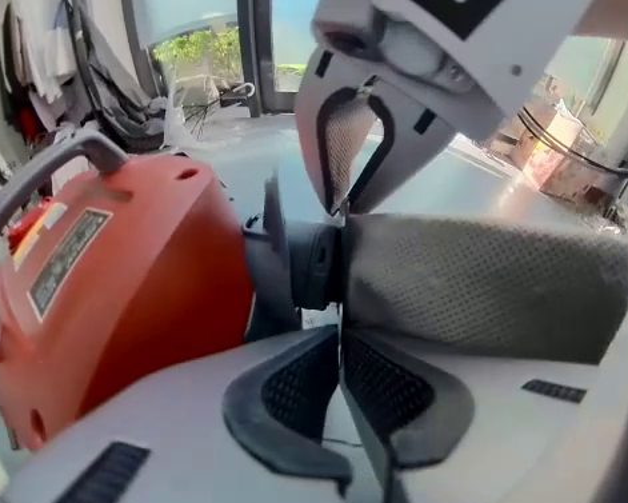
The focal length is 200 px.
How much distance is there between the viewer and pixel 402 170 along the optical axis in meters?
0.108

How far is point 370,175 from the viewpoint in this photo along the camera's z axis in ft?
0.405

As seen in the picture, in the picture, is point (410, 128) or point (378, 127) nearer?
point (410, 128)

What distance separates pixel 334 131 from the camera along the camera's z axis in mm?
119

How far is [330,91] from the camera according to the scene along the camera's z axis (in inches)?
3.76

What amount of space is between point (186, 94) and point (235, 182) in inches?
32.25

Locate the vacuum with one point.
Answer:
[115, 282]

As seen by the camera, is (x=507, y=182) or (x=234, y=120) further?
(x=234, y=120)

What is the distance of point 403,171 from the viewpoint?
0.355 feet

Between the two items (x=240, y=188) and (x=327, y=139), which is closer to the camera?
(x=327, y=139)

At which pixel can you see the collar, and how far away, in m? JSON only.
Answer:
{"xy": [300, 264], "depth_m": 0.117}

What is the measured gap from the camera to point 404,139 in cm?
9.4

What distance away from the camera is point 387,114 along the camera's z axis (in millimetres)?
90

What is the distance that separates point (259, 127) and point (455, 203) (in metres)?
1.206

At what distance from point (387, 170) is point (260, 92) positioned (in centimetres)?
152.3

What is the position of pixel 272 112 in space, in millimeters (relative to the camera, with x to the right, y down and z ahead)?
(-323, -990, 1260)

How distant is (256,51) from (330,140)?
144.6 centimetres

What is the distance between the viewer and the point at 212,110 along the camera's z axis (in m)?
1.142

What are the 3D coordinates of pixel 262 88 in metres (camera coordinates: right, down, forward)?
(-0.387, -1.094, 1.117)
